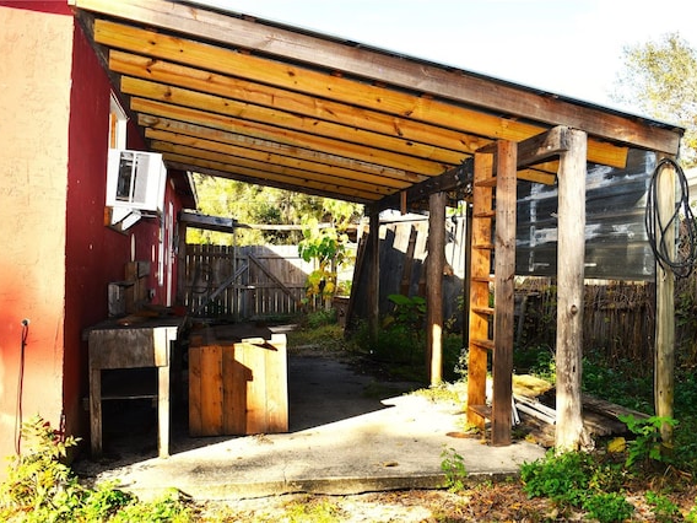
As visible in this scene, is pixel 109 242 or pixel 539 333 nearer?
pixel 109 242

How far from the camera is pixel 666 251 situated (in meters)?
4.63

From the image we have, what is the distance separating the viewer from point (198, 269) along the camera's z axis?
14.8 m

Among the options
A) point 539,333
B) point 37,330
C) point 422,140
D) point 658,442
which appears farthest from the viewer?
point 539,333

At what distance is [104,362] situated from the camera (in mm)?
4219

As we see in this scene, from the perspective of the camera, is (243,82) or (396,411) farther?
(396,411)

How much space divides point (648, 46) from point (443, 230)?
18.0m

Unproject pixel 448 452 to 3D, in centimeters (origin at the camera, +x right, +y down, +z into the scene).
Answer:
(82, 156, 471)

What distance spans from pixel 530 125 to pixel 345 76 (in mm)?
1722

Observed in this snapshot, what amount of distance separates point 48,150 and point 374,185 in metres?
5.54

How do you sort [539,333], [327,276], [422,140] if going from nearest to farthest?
[422,140]
[539,333]
[327,276]

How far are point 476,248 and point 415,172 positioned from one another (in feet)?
7.29

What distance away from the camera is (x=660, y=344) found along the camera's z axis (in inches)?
183

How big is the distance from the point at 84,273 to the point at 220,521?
2.15m

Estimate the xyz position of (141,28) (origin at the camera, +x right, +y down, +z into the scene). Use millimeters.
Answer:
(-1545, -1737, 4270)

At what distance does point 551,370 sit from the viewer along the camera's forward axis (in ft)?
27.0

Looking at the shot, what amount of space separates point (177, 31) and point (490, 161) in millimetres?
3165

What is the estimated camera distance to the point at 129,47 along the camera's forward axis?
4.46m

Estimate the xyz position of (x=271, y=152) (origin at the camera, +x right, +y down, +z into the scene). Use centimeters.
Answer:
(-97, -137, 722)

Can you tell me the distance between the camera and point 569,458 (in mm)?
4319

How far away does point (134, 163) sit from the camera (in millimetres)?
5069

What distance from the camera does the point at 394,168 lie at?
7533 millimetres

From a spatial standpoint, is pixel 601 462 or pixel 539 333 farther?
pixel 539 333
